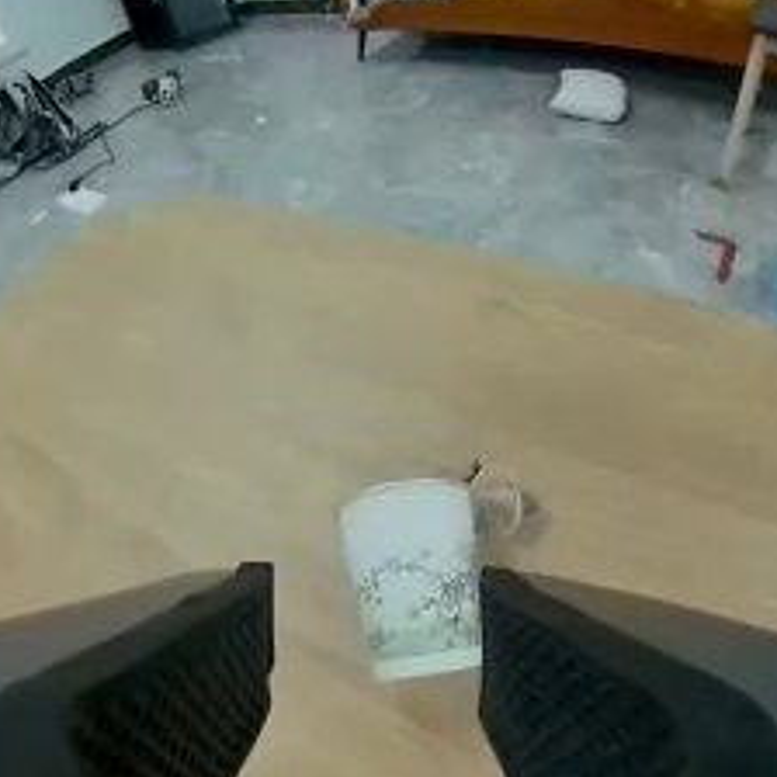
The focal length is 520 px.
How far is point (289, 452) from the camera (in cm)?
34.2
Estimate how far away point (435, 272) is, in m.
0.433
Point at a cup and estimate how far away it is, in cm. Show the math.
Position in the image: (414, 581)
Opposite edges: (405, 479), (419, 677)
Apparent size = √((419 - 405)² + (677 - 479)²) = 198 px
Physical size ≈ 8.9 cm
Distance from the camera = focal length × physical size / apparent size = 520 × 8.9 / 198 = 23.4 cm
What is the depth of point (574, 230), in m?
1.088
